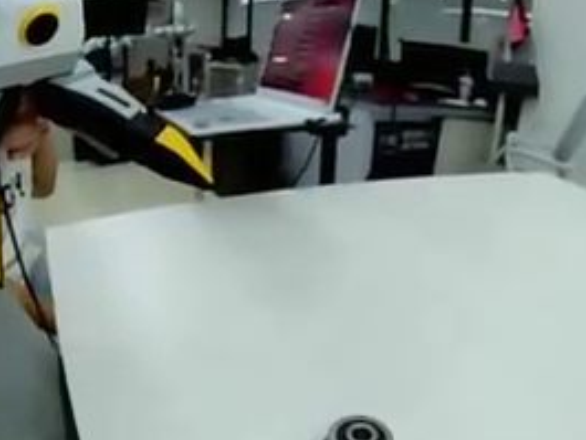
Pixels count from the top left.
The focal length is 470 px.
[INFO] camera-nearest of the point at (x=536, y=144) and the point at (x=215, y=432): point at (x=215, y=432)
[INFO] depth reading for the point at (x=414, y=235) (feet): 2.0
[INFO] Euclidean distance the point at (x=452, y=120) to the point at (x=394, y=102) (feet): 1.1
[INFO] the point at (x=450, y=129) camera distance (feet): 7.2
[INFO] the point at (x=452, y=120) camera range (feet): 7.1
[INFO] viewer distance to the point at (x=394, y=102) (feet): 6.8
